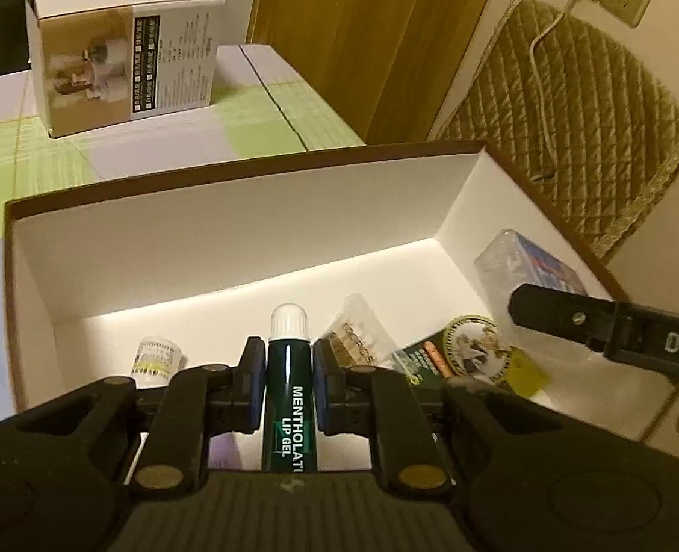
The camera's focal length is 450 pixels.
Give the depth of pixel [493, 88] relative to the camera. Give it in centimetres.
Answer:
75.8 centimetres
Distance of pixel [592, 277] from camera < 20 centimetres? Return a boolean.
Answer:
false
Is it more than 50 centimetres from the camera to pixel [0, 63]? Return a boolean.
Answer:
true
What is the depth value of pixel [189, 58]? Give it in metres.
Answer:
0.394 metres
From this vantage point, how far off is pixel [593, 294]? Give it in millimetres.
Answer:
286 millimetres
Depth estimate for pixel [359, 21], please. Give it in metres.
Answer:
0.656 metres
